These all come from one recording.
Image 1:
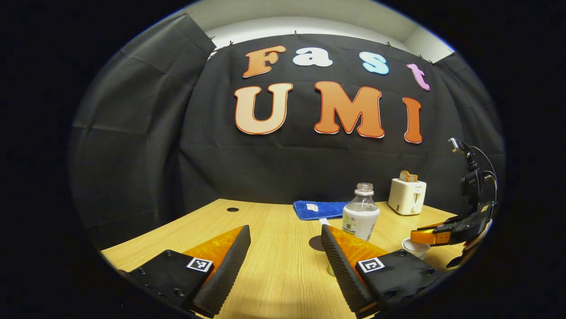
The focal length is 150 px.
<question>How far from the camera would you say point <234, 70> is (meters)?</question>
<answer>0.706 m</answer>
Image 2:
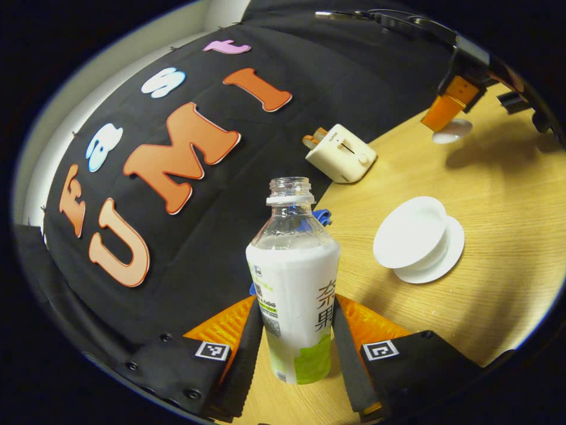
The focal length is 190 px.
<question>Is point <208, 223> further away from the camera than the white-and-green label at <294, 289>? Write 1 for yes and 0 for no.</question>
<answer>1</answer>
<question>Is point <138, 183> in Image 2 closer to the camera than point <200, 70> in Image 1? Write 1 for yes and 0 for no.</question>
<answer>1</answer>
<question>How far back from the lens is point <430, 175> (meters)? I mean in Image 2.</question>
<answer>0.258 m</answer>
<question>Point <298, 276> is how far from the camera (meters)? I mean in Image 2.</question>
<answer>0.090 m</answer>
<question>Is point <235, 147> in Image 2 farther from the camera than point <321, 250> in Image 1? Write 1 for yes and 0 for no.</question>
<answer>1</answer>
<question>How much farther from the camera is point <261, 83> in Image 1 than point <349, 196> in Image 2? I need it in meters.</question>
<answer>0.173 m</answer>
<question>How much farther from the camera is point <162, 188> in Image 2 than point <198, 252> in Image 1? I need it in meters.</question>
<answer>0.462 m</answer>
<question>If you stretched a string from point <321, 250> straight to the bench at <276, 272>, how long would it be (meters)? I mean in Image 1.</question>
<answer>0.142 m</answer>
